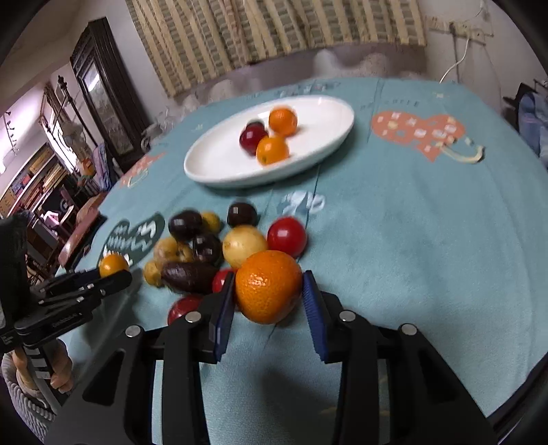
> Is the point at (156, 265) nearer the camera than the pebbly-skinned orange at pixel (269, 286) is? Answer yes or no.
No.
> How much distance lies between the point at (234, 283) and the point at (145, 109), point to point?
180.6 centimetres.
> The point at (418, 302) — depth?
10.5 centimetres.
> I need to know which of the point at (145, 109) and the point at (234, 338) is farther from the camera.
The point at (145, 109).
